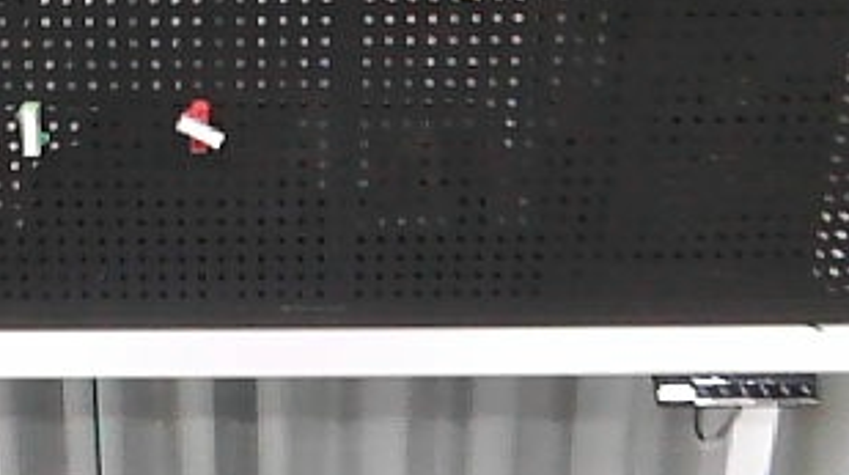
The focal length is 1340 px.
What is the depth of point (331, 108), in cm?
101.9
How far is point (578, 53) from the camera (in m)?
1.007
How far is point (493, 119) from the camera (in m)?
1.014
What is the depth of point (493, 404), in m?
1.873
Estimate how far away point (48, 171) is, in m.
1.034
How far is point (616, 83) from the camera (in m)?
1.014
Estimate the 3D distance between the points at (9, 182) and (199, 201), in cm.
14.8
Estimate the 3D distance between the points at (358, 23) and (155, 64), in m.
0.154
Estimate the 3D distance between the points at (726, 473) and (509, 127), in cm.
60.0
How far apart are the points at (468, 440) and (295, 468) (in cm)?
25.2
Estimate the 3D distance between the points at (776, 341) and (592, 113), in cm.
25.1
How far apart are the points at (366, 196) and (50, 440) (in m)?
1.054
